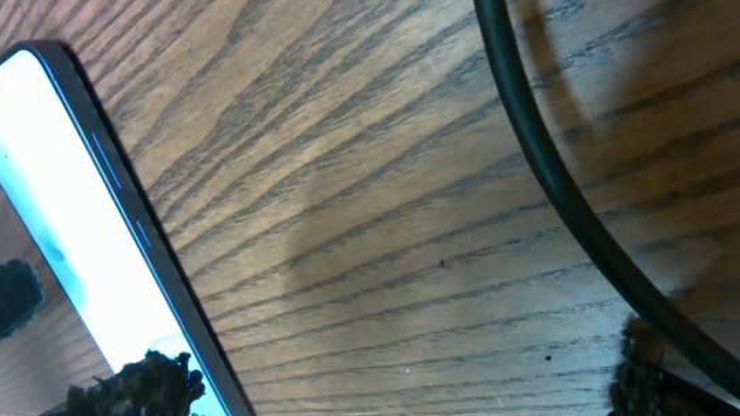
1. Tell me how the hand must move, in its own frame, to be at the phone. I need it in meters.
left 0.118, then up 0.032, then forward 0.067
